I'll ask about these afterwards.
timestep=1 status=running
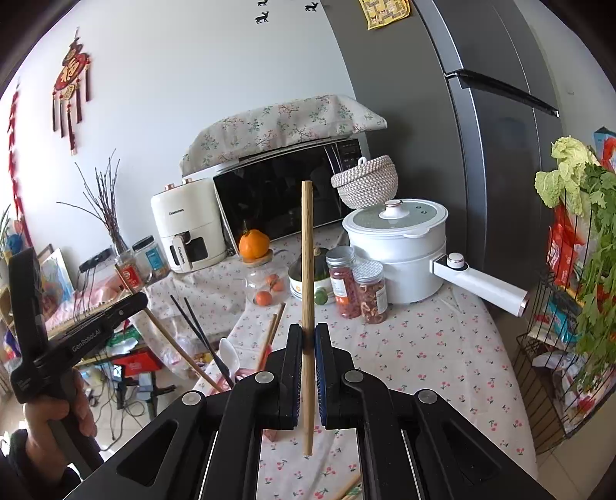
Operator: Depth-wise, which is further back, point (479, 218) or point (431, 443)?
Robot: Point (479, 218) is the farther one.
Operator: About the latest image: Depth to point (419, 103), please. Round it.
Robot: Roughly 51 cm.
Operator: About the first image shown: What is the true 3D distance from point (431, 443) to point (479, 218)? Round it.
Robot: Close to 63 cm.
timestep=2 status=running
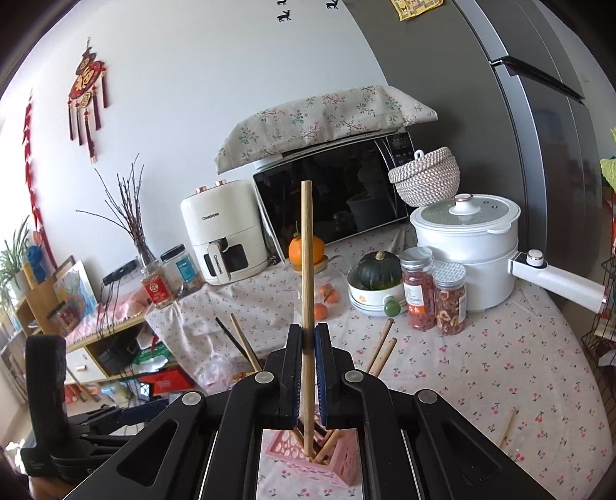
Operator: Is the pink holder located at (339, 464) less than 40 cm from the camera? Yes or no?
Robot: yes
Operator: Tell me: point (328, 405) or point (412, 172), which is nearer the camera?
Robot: Point (328, 405) is the nearer one.
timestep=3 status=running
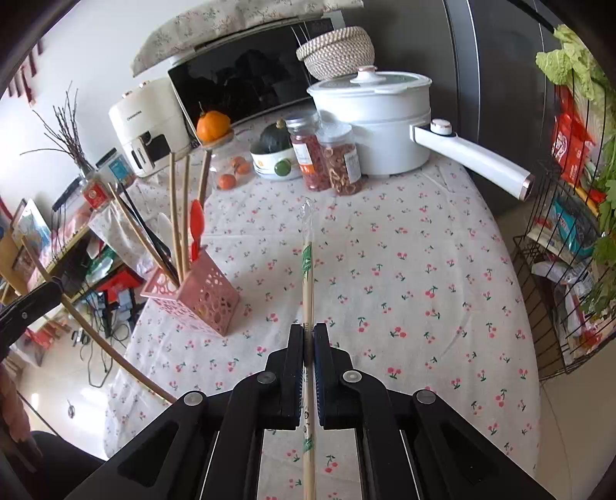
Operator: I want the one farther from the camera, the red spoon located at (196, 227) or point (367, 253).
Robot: It's point (367, 253).
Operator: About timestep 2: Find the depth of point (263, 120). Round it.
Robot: Looks like 48 cm.
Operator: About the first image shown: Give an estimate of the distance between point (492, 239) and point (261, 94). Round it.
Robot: approx 98 cm
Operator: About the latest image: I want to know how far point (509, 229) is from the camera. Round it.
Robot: Roughly 58 cm from the viewpoint.
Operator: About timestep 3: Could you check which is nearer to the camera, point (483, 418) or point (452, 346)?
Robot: Point (483, 418) is nearer the lens.
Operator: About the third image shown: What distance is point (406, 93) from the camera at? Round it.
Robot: Roughly 26 cm from the viewpoint.
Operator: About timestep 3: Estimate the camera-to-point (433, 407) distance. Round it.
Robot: It's about 6 cm away.
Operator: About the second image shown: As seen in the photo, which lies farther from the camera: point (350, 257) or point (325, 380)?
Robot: Point (350, 257).
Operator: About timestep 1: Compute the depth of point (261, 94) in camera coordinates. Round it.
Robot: 76 cm or so.
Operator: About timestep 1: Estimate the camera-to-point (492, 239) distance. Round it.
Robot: Point (492, 239) sits about 50 cm away.
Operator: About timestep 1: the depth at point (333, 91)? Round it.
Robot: Approximately 81 cm.
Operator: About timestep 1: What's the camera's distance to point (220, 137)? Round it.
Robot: Maybe 53 cm.
